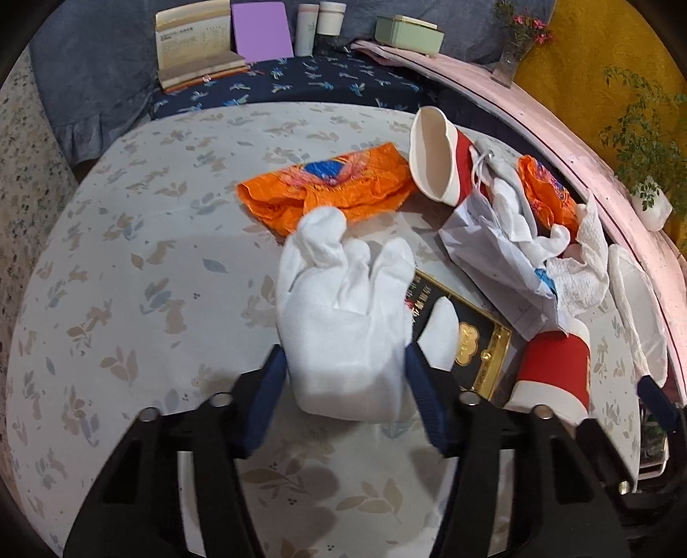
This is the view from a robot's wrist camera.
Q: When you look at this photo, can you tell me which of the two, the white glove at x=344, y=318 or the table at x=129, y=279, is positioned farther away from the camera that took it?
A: the table
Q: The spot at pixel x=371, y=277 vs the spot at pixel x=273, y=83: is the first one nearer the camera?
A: yes
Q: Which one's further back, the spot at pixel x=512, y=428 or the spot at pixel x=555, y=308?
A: the spot at pixel x=555, y=308
